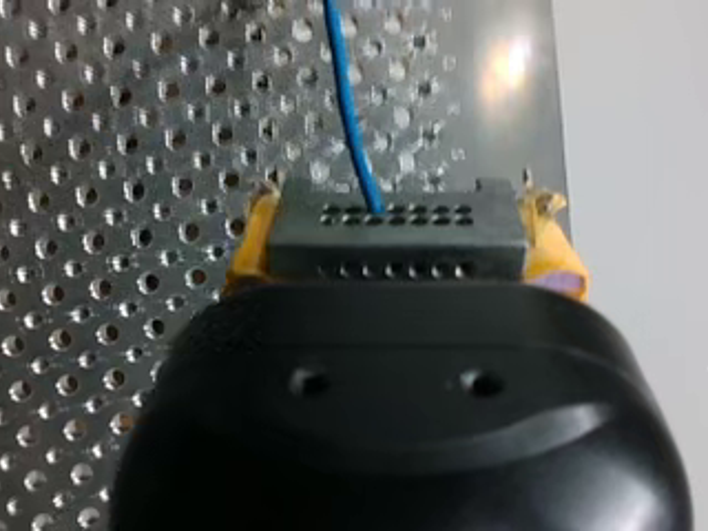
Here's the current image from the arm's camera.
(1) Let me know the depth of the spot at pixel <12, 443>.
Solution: Depth: 293mm.
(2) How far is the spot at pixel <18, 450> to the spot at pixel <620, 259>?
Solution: Straight line: 285mm.
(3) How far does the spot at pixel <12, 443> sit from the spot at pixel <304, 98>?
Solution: approx 197mm
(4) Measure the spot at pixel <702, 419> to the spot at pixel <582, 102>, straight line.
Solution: approx 164mm
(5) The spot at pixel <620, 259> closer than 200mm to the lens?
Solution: No
